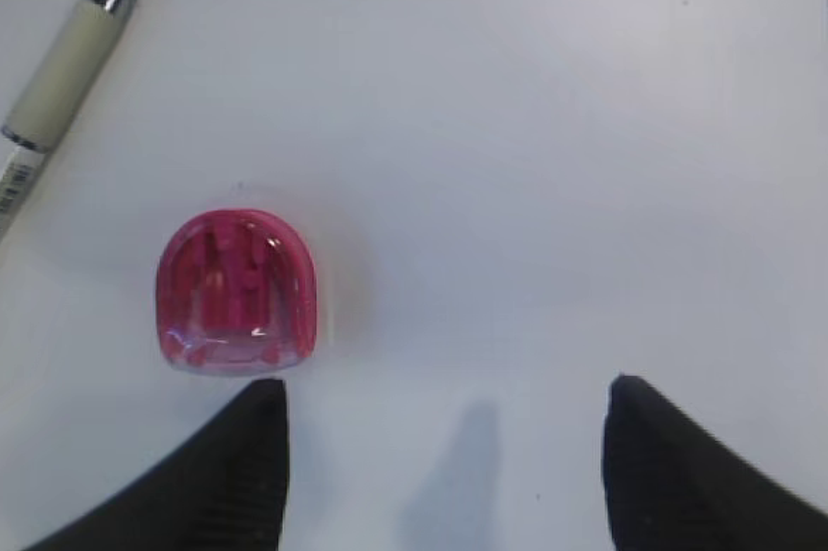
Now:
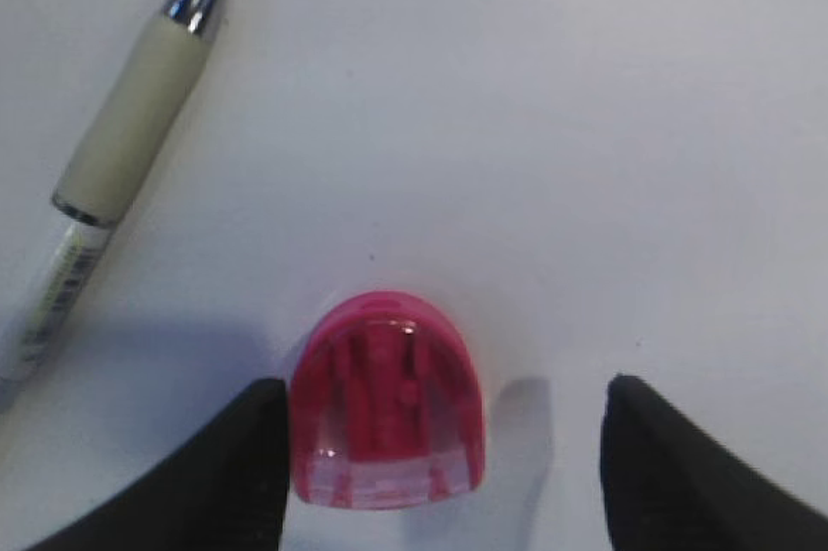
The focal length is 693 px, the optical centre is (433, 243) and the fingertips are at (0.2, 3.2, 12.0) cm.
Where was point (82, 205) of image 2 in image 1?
[24, 135]
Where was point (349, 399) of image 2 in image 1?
[204, 281]
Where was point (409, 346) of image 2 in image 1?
[250, 242]
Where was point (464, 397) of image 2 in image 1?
[298, 288]
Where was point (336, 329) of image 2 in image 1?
[196, 225]
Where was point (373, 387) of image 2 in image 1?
[223, 274]
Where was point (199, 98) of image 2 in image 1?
[116, 61]
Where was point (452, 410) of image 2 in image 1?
[288, 298]
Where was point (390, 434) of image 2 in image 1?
[235, 312]
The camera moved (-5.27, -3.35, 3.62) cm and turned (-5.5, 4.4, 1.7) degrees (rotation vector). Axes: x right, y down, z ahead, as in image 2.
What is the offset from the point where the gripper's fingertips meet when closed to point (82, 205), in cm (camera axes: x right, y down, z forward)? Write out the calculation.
Match in image 1: (24, 135)
Lens distortion: small
Corrected for the turn = (24, 135) rotated by (5.5, -4.4, -1.7) degrees = (-65, 72)
Disparity in x = -65 - 82 = -147 px
Pixels from centre = -65 - 433 = -498 px
Depth = (focal length * move right - pixels from centre * move ahead) / disparity = (693 * (-5.27) - (-498) * 3.62) / (-147) = (-3652.11 - (-1802.76)) / (-147) = -1849.35 / (-147) = 12.6 cm
Right of the camera = (x - centre x) * depth / focal length = (82 - 433) * 12.6 / 693 = -6.4 cm
Down from the camera = (y - centre y) * depth / focal length = (205 - 243) * 12.6 / 693 = -0.7 cm
From the fingertips = (right, down, depth) - fingertips = (-6.4, -0.7, 12.6) - (0.2, 3.2, 12.0) = (-6.6, -3.9, 0.6) cm
Between the fingers? no
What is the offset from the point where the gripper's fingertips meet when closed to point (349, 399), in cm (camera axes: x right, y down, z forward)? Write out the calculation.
Match in image 1: (204, 281)
Lens distortion: small
Corrected for the turn = (204, 281) rotated by (5.5, -4.4, -1.7) degrees = (144, 222)
Disparity in x = 144 - 349 = -205 px
Pixels from centre = 144 - 433 = -289 px
Depth = (focal length * move right - pixels from centre * move ahead) / disparity = (693 * (-5.27) - (-289) * 3.62) / (-205) = (-3652.11 - (-1046.18)) / (-205) = -2605.93 / (-205) = 12.7 cm
Right of the camera = (x - centre x) * depth / focal length = (349 - 433) * 12.7 / 693 = -1.5 cm
Down from the camera = (y - centre y) * depth / focal length = (399 - 243) * 12.7 / 693 = 2.9 cm
From the fingertips = (right, down, depth) - fingertips = (-1.5, 2.9, 12.7) - (0.2, 3.2, 12.0) = (-1.7, -0.3, 0.7) cm
Between the fingers? maybe
